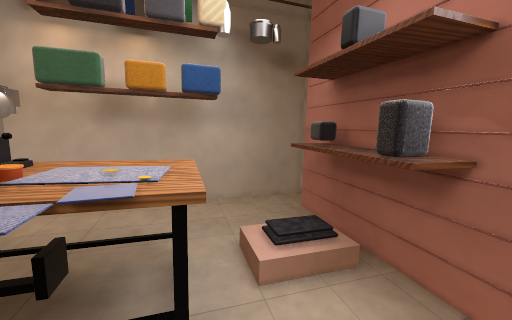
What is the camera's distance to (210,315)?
50.50 inches

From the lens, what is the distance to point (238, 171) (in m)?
3.434

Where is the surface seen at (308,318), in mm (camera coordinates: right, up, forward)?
(290, -876, 1279)

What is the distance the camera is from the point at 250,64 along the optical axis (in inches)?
128.55

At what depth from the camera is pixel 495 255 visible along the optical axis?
118.9cm

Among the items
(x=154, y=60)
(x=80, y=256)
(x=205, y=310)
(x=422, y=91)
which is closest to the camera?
(x=205, y=310)

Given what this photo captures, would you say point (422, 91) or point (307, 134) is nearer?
point (422, 91)

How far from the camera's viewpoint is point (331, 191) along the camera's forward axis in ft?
8.184

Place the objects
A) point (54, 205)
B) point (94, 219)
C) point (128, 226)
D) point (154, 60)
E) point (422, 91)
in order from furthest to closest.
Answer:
point (154, 60)
point (94, 219)
point (128, 226)
point (422, 91)
point (54, 205)

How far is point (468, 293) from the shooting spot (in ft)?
4.284

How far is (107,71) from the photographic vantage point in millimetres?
2765

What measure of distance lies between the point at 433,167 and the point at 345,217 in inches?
49.18

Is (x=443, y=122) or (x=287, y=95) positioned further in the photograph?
(x=287, y=95)

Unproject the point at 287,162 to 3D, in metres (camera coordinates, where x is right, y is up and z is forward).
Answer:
(0.498, -0.040, 3.657)

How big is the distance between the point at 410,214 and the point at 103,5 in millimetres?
3114

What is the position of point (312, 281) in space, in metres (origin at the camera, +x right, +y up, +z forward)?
(0.388, -0.835, 1.589)

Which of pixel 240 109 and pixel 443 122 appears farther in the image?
pixel 240 109

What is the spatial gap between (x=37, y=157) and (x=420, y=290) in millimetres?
3896

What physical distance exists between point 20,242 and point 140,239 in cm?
123.6

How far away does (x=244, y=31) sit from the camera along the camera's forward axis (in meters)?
3.177

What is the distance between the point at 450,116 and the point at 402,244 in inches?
36.92

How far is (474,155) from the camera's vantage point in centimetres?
126.6

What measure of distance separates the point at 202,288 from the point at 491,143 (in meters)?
1.836
